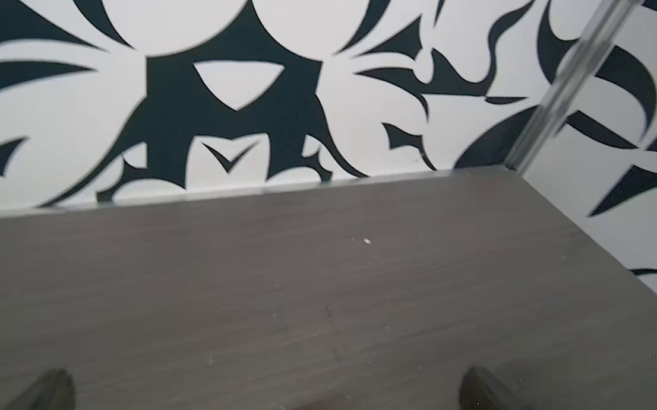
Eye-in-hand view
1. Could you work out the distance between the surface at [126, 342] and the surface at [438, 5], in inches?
roughly 22.3 in
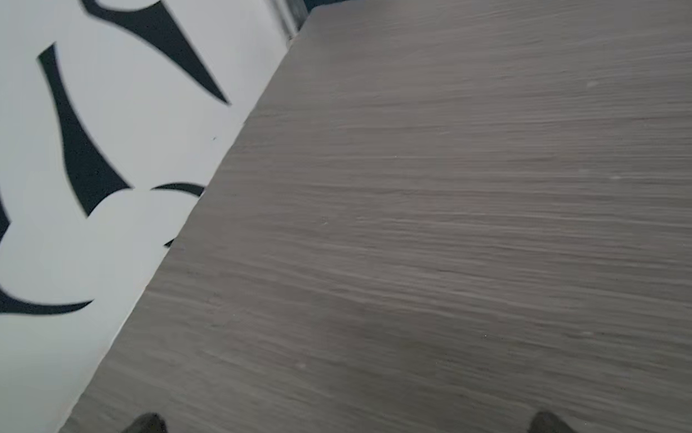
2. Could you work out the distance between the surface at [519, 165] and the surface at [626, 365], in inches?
roughly 4.5 in
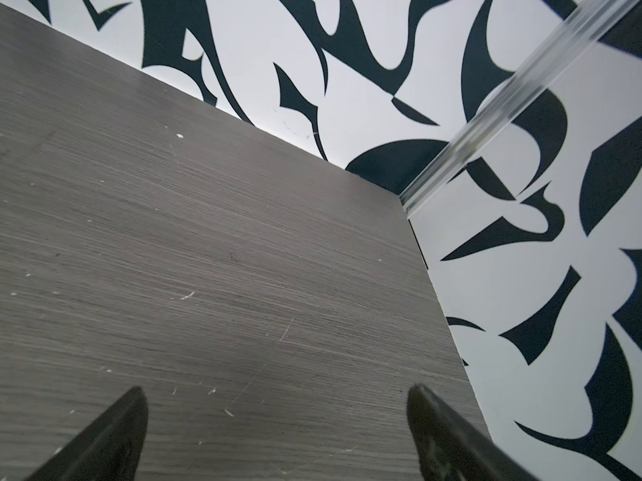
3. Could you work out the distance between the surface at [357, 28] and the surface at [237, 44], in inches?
roughly 7.0 in
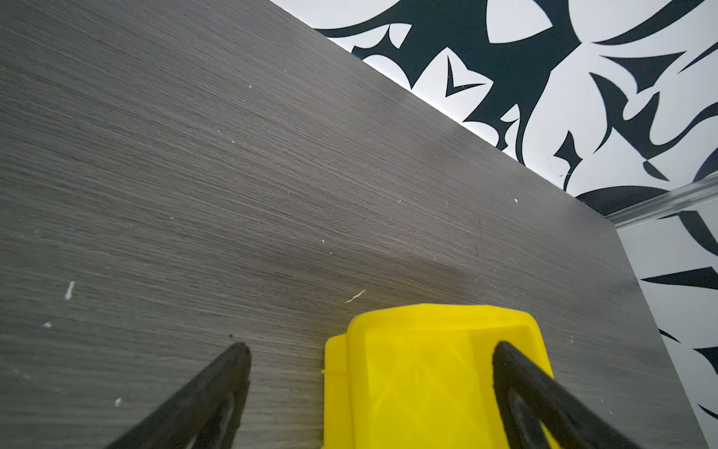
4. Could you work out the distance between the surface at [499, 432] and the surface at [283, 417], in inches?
roughly 7.9 in
